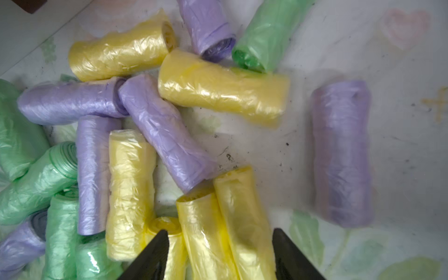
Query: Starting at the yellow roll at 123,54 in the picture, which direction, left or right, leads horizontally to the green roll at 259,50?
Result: Right
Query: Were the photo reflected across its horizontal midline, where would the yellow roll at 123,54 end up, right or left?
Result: Left
